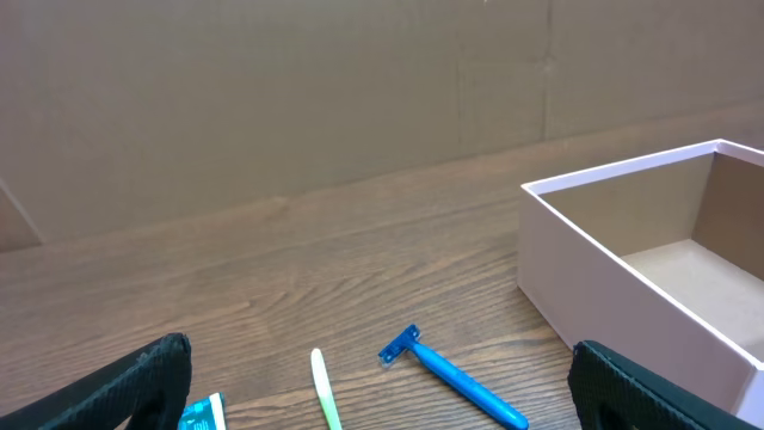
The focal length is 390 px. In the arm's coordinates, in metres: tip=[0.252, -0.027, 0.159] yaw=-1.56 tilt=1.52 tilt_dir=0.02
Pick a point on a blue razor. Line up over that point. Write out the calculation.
Blue razor: at (497, 407)
Spot straight below the gripper: below the picture
Offset right in the picture: about 0.053 m
Offset up in the picture: about 0.089 m
Picture right, in the arm's axes = (cos(yaw), sin(yaw)) = (cos(-1.56), sin(-1.56)) = (0.011, -1.000)
Picture up, in the arm's axes = (-sin(yaw), cos(yaw)) = (1.000, 0.011)
Move = offset right * picture right + offset up * picture up = 0.053 * (0.011, -1.000) + 0.089 * (1.000, 0.011) = (0.090, -0.052) m
New position = tip + move = (0.252, -0.027) + (0.090, -0.052) = (0.342, -0.079) m
Distance to move = sqrt(0.090^2 + (-0.052)^2) = 0.104 m
Lined up before the move (within 0.02 m)? 0.104 >= 0.02, so no
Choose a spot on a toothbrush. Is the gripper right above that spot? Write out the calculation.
Toothbrush: at (316, 357)
Spot straight below the gripper: below the picture
Offset right in the picture: about -0.073 m
Offset up in the picture: about 0.147 m
Picture right, in the arm's axes = (cos(yaw), sin(yaw)) = (cos(-1.56), sin(-1.56)) = (0.011, -1.000)
Picture up, in the arm's axes = (-sin(yaw), cos(yaw)) = (1.000, 0.011)
Move = offset right * picture right + offset up * picture up = -0.073 * (0.011, -1.000) + 0.147 * (1.000, 0.011) = (0.146, 0.075) m
New position = tip + move = (0.252, -0.027) + (0.146, 0.075) = (0.398, 0.048) m
Distance to move = sqrt(0.146^2 + 0.075^2) = 0.164 m
Lined up (within 0.02 m)? 0.164 >= 0.02, so no
